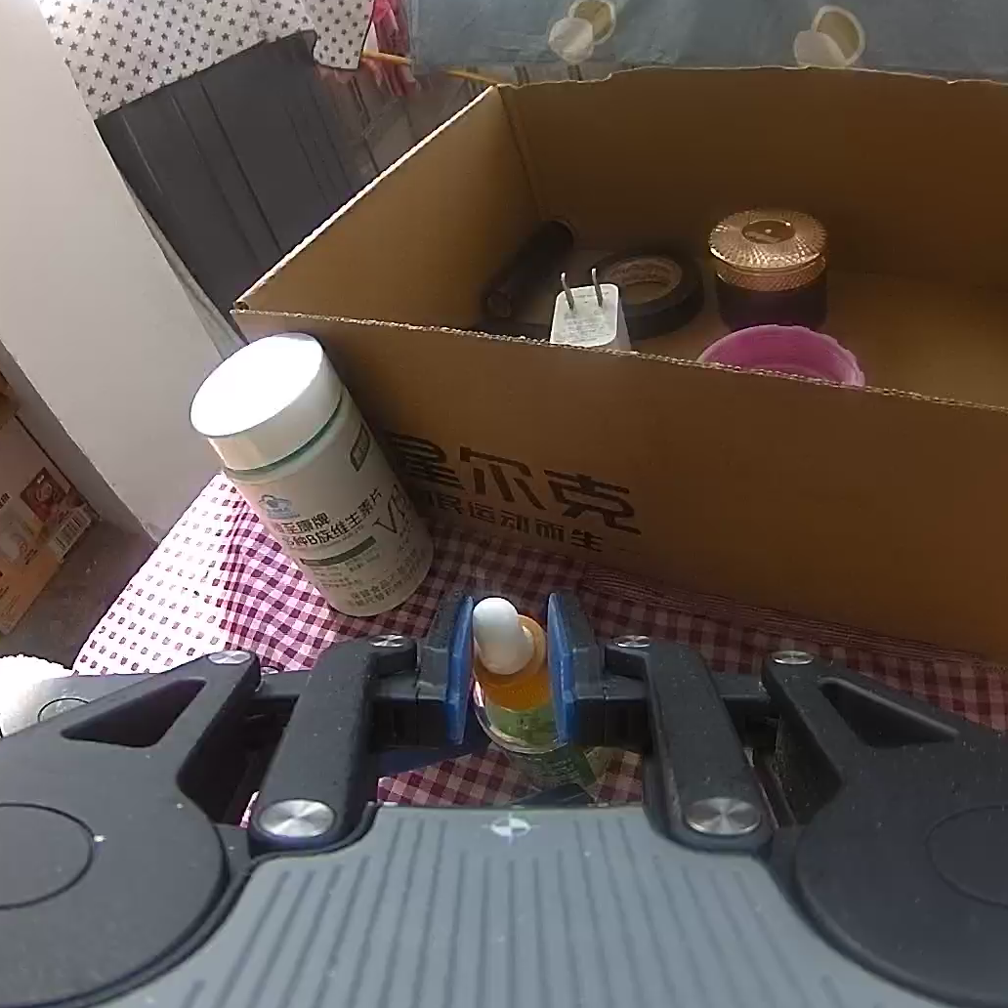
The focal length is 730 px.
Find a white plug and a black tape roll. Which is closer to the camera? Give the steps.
White plug: pixel (585, 318), depth: about 28.4 cm
Black tape roll: pixel (657, 281), depth: about 35.0 cm
Compare the depths: 28.4 < 35.0
Closer to the camera: white plug
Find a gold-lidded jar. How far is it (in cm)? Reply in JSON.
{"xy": [770, 267], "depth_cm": 28.4}
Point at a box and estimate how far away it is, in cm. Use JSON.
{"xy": [810, 491], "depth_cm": 17.2}
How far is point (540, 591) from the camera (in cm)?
25.5
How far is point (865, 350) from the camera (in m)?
0.29
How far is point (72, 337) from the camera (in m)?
0.82
